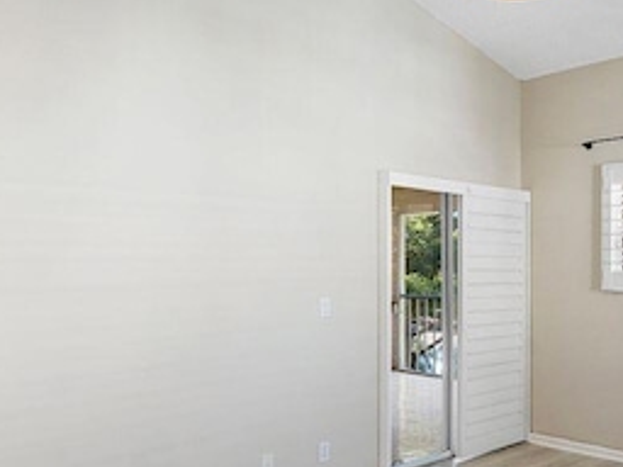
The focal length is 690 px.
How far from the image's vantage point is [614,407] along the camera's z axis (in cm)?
458

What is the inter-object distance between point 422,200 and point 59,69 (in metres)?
5.53

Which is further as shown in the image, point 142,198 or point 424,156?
point 424,156

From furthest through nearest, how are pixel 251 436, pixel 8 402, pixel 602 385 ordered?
pixel 602 385 → pixel 251 436 → pixel 8 402

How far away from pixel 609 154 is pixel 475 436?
2.31 meters

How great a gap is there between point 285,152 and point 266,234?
1.63ft

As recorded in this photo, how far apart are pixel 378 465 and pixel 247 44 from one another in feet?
8.84

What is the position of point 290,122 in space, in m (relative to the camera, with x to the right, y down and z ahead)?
(-0.08, -0.64, 4.13)

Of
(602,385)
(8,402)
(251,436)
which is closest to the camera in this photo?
(8,402)

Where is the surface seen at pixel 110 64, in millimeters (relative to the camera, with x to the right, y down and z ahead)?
(-905, -796, 3592)

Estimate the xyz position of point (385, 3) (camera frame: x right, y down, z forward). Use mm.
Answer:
(524, -1502, 4574)

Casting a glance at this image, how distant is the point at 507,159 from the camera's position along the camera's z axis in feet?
17.3

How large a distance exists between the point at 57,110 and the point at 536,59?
10.9 ft

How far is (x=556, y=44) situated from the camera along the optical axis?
185 inches

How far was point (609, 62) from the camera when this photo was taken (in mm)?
4756

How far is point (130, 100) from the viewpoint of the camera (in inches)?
143

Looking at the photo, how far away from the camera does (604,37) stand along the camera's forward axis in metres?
4.44

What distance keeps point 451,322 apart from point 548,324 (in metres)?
0.84

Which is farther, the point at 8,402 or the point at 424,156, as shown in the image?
the point at 424,156

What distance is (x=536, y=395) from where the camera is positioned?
5.18 meters

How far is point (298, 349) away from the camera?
411 centimetres

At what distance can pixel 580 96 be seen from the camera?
496 cm

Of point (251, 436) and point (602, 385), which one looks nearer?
point (251, 436)
